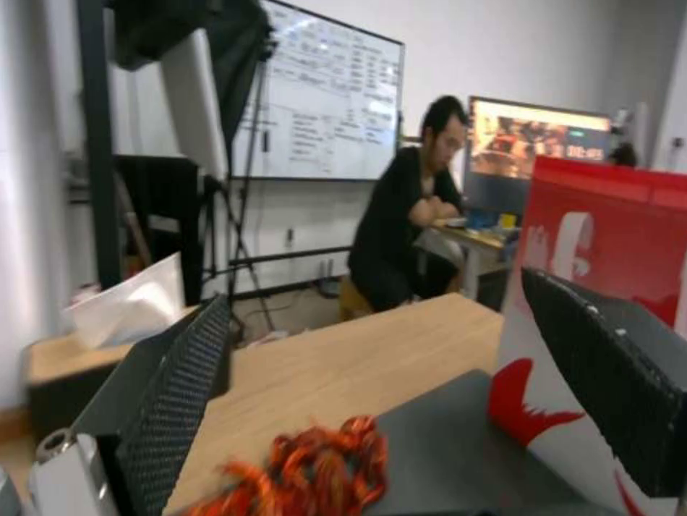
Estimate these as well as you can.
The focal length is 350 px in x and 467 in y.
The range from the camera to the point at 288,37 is 7.6 feet.
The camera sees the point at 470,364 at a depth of 2.2 feet.
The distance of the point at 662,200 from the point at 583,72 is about 17.4 feet.
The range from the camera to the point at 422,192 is 5.9 feet.
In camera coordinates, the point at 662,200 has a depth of 1.1 feet.
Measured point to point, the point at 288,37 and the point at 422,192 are 4.1 feet apart.
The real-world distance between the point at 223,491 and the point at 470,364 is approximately 1.6 feet.
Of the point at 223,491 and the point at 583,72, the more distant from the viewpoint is the point at 583,72.
